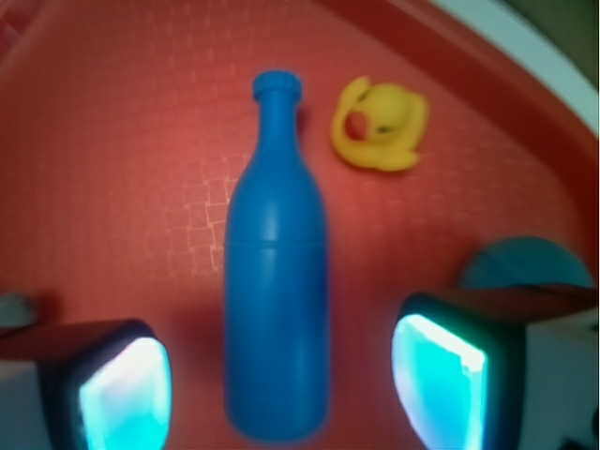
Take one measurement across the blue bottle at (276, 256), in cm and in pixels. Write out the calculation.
Physical size ≈ 3.1 cm
Edge pixels: (225, 256), (326, 256)
Size in the image = 326 - 225 = 101 px
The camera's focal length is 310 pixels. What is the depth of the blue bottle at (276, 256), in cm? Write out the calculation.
Distance from the camera = focal length · physical size / size in the image = 310 · 3.1 / 101 = 9.5 cm
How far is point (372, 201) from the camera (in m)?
0.116
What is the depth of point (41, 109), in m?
0.123
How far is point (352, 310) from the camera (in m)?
0.113
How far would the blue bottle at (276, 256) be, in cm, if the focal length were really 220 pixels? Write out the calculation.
Distance from the camera = focal length · physical size / size in the image = 220 · 3.1 / 101 = 6.8 cm
